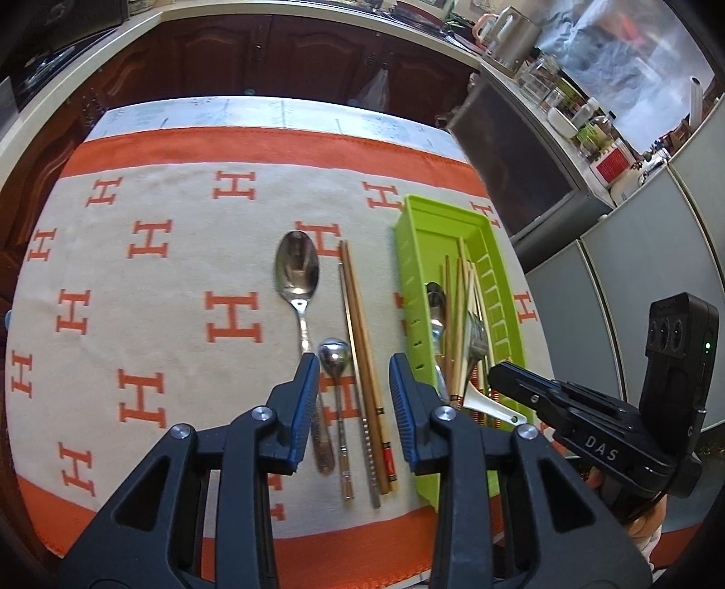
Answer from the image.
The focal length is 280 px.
Of the point at <529, 396> and the point at <310, 79>, the one in front from the camera's view is the point at <529, 396>.
Seen from the camera, the point at <317, 237> lies at a depth of 276 mm.
The z-distance from the camera to the point at <369, 71> is 739 mm.
The point at <558, 104> appears at a camera distance of 613 mm.
Measured from the camera, the closer of the point at <471, 154> and the point at <207, 68> is the point at <207, 68>.
